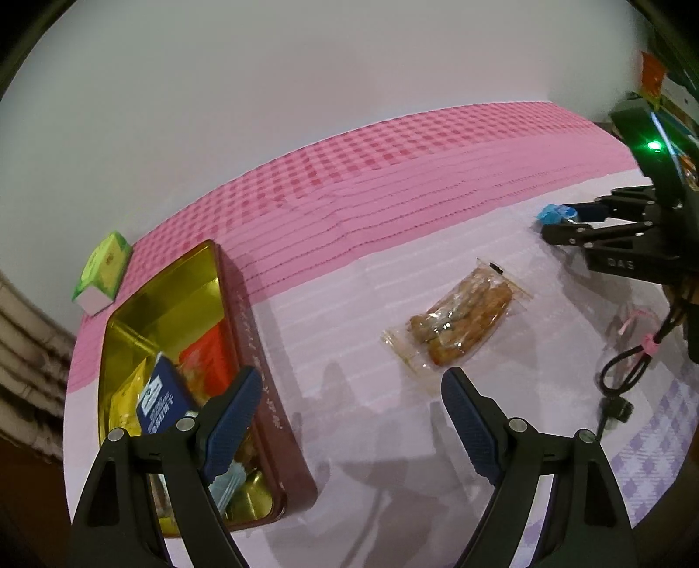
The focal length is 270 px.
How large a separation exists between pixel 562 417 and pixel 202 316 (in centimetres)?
31.3

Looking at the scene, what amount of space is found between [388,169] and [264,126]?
23.0cm

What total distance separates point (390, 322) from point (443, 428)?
0.083 meters

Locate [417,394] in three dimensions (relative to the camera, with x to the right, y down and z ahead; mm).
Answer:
(42, 62, 158)

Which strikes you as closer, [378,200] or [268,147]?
[378,200]

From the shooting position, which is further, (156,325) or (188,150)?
(188,150)

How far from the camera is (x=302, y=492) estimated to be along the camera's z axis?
0.385 feet

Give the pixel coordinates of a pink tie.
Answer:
(650, 344)

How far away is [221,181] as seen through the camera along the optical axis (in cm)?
40.6

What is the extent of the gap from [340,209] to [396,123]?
243 millimetres

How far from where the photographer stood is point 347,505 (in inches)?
4.96

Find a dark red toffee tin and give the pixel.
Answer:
(266, 393)

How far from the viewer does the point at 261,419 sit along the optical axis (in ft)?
0.423

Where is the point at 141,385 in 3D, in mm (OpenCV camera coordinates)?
(-169, 73, 161)

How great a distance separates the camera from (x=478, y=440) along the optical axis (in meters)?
0.069

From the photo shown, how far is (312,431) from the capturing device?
0.523 ft

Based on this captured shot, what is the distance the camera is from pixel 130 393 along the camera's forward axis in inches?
6.00

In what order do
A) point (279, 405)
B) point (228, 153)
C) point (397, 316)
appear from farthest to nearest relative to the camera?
1. point (228, 153)
2. point (397, 316)
3. point (279, 405)

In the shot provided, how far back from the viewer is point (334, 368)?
18.1 centimetres
